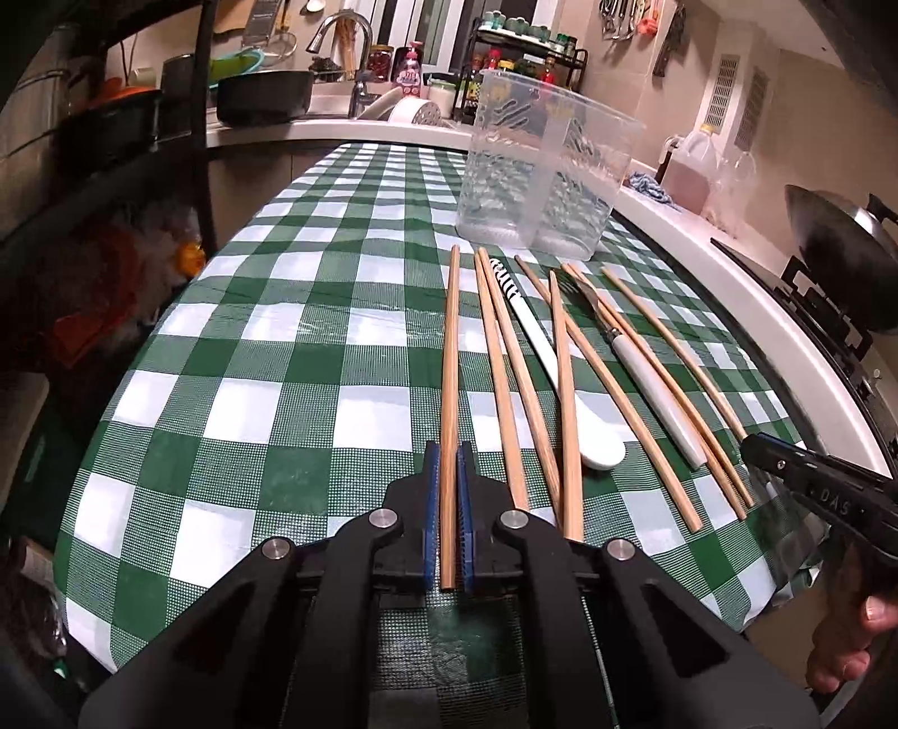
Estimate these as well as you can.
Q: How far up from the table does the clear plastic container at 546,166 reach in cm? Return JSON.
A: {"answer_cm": 14.2}
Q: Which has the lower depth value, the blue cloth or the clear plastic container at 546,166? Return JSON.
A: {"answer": "clear plastic container"}
